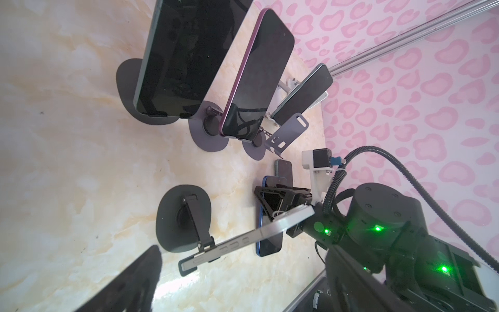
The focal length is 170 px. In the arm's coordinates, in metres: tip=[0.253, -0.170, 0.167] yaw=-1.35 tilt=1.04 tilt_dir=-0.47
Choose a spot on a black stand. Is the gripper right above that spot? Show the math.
Black stand: pixel (184, 209)
Where the gripper would land: (136, 231)
Gap right in the image ~ 0.054 m
Gap up in the image ~ 0.021 m
Image right, in the arm's axes = (cos(yaw), sin(yaw)) = (cos(-1.35), sin(-1.35)) = (0.219, -0.976)
Image up, in the arm's axes = (-sin(yaw), cos(yaw)) = (0.976, 0.219)
Move = gap right * image right + gap up * image up = 0.054 * (0.219, -0.976) + 0.021 * (0.976, 0.219) = (0.032, -0.048) m
Goal = tip + move = (0.253, -0.170) + (0.032, -0.048) = (0.285, -0.218) m
Distance to move = sqrt(0.032**2 + (-0.048)**2) = 0.058 m
Lined up (within 0.02 m)? 0.058 >= 0.02, so no
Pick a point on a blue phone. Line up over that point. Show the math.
Blue phone: pixel (269, 246)
Where the gripper would land: (136, 231)
Gap right in the image ~ 0.249 m
Gap up in the image ~ -0.051 m
Image right, in the arm's axes = (cos(yaw), sin(yaw)) = (cos(-1.35), sin(-1.35)) = (0.219, -0.976)
Image up, in the arm's axes = (-sin(yaw), cos(yaw)) = (0.976, 0.219)
Move = gap right * image right + gap up * image up = 0.249 * (0.219, -0.976) + (-0.051) * (0.976, 0.219) = (0.005, -0.254) m
Goal = tip + move = (0.253, -0.170) + (0.005, -0.254) = (0.258, -0.424) m
Distance to move = sqrt(0.005**2 + (-0.254)**2) = 0.254 m
Lined up to begin with (within 0.02 m)? 0.254 >= 0.02, so no
